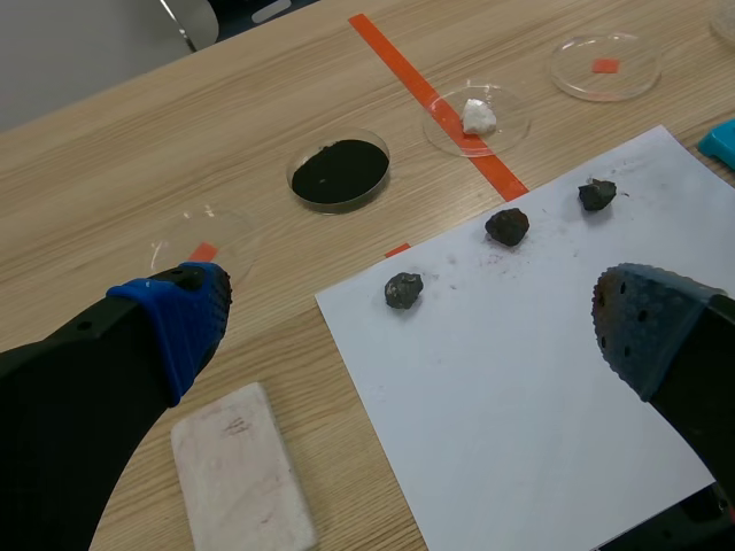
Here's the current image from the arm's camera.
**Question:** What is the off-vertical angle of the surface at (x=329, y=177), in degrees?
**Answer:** 88°.

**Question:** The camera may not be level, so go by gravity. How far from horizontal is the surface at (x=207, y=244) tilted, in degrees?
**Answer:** 0°.

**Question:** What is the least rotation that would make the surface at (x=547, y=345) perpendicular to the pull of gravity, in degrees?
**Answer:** 0°.

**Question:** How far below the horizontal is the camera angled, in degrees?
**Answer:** 56°.

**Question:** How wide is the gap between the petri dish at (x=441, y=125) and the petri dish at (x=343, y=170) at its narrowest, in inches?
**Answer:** 1.4 inches.

